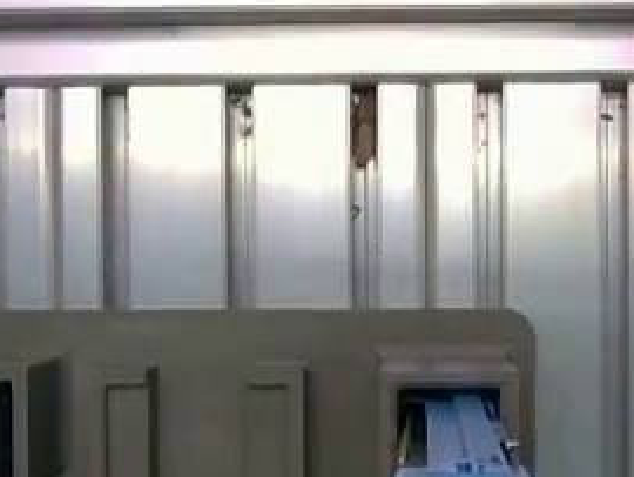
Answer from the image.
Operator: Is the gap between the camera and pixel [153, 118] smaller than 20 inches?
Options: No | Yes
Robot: Yes
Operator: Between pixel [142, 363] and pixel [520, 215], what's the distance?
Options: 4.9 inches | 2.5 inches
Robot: 4.9 inches
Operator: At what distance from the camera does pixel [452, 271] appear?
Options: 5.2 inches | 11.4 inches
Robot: 11.4 inches
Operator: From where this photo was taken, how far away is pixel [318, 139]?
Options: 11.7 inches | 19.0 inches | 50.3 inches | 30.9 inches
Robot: 11.7 inches
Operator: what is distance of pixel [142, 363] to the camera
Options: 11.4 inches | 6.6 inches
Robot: 11.4 inches
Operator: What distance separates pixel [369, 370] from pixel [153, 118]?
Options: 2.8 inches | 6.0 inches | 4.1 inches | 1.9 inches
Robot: 4.1 inches
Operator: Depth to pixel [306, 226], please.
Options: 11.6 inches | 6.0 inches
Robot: 11.6 inches
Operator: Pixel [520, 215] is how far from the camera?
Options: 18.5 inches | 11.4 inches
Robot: 11.4 inches
